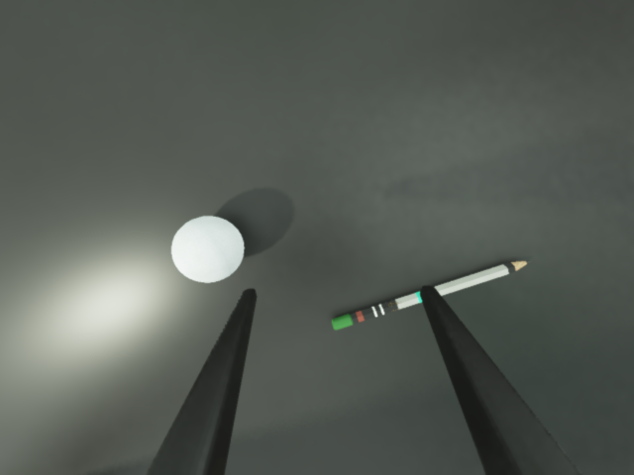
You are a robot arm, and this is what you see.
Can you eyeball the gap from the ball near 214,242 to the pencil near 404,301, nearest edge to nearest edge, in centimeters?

7.7

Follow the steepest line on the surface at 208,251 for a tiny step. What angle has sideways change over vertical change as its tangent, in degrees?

67

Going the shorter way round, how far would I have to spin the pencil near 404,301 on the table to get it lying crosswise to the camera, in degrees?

19

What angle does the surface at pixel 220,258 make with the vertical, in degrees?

52

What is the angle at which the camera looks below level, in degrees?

78

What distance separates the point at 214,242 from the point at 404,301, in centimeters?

13.1

